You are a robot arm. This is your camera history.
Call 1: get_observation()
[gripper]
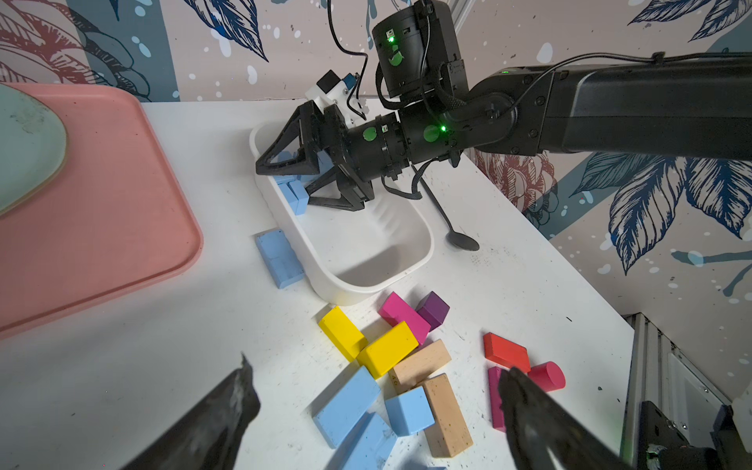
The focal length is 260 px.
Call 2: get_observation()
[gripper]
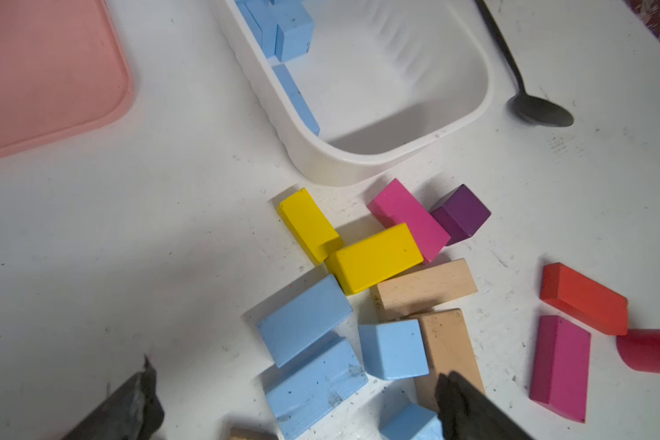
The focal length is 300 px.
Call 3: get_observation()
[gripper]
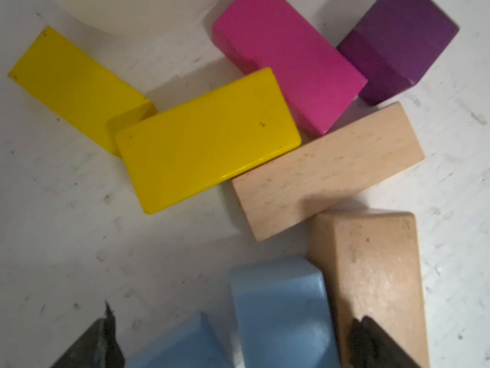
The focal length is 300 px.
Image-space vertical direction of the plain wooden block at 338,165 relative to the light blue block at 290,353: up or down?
up

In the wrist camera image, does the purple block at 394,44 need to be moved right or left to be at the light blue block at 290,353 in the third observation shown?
left

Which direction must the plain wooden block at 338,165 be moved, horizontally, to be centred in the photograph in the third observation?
left

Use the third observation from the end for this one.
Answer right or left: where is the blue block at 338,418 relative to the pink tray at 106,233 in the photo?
right

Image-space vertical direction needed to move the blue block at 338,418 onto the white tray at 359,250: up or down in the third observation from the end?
up

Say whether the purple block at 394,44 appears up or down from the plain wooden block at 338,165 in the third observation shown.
up

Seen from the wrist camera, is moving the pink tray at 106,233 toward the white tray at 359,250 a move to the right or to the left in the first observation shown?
right

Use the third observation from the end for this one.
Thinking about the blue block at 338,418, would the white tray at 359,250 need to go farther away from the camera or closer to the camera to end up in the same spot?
closer

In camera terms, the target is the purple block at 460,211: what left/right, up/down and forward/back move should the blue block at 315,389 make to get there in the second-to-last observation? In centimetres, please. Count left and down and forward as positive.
(-11.0, -10.2, 3.7)

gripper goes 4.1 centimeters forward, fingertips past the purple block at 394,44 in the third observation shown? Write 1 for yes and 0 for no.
0

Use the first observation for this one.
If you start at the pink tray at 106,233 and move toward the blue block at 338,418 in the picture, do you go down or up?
down

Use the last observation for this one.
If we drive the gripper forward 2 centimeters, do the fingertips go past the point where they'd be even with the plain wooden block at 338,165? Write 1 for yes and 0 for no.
0

